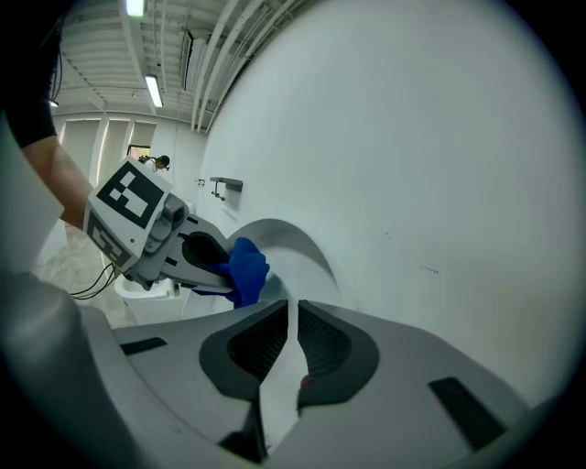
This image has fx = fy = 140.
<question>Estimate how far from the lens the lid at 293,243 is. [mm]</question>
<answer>Estimated at 212 mm.</answer>
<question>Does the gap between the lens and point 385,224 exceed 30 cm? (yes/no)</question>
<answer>No.</answer>
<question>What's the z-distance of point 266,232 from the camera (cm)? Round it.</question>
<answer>Close to 24 cm.</answer>
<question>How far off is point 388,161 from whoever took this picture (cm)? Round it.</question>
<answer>Somewhere near 16 cm.</answer>
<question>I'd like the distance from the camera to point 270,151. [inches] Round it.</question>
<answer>It's about 16 in away.</answer>
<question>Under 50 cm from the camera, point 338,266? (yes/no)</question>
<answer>Yes.</answer>
